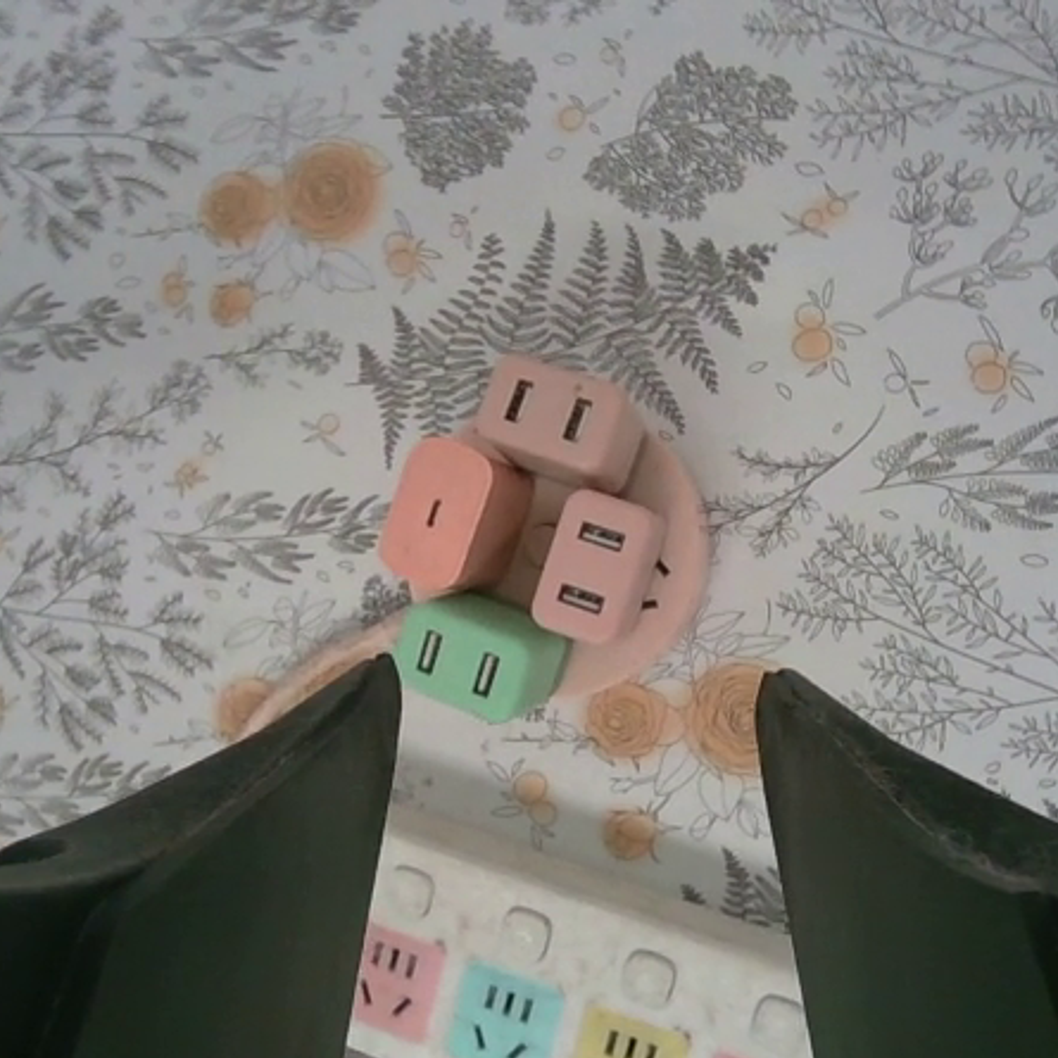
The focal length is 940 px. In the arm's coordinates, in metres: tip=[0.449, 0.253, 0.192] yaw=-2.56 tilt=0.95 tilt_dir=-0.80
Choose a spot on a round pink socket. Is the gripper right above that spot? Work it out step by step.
Round pink socket: pixel (674, 571)
Spot straight below the gripper: (714, 651)
Offset right in the image ≈ -0.010 m
Offset up in the image ≈ 0.025 m
Image right, in the arm's axes = (cos(yaw), sin(yaw)) = (cos(-2.56), sin(-2.56)) = (-0.836, -0.549)
Image up, in the arm's axes = (-sin(yaw), cos(yaw)) = (0.549, -0.836)
Move = offset right × image right + offset up × image up = -0.010 × (-0.836, -0.549) + 0.025 × (0.549, -0.836) = (0.022, -0.015) m
Target = tip + move = (0.449, 0.253) + (0.022, -0.015) = (0.471, 0.238) m
Length of the move = √(0.022² + (-0.015)²) = 0.027 m
Lined up (within 0.02 m)? 0.027 ≥ 0.02, so no
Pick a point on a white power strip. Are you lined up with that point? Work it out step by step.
White power strip: pixel (583, 975)
Spot straight below the gripper: (714, 651)
Offset right in the image ≈ -0.038 m
Offset up in the image ≈ -0.104 m
Image right, in the arm's axes = (cos(yaw), sin(yaw)) = (cos(-2.56), sin(-2.56)) = (-0.836, -0.549)
Image up, in the arm's axes = (-sin(yaw), cos(yaw)) = (0.549, -0.836)
Move = offset right × image right + offset up × image up = -0.038 × (-0.836, -0.549) + (-0.104) × (0.549, -0.836) = (-0.025, 0.108) m
Target = tip + move = (0.449, 0.253) + (-0.025, 0.108) = (0.424, 0.361) m
Length of the move = √((-0.025)² + 0.108²) = 0.111 m
Lined up (within 0.02 m)? 0.111 ≥ 0.02, so no
